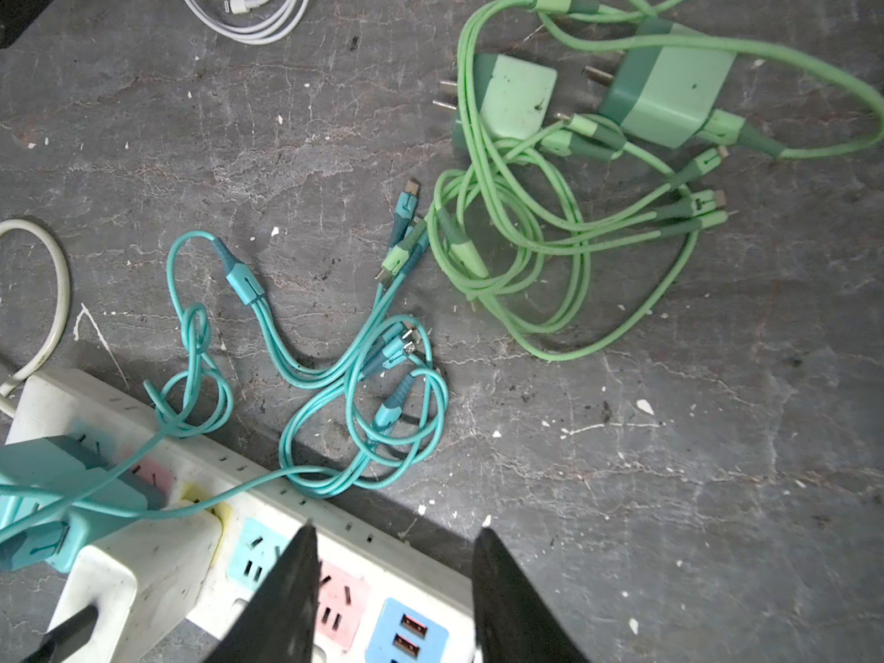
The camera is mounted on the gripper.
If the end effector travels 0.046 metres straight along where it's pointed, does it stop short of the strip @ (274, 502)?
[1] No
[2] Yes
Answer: 2
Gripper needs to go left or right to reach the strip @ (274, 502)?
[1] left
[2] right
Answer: 1
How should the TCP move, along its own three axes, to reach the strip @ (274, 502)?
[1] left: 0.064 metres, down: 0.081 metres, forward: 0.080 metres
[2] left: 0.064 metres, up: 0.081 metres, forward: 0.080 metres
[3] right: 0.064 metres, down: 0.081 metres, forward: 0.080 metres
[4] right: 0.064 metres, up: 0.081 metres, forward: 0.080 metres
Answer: 1
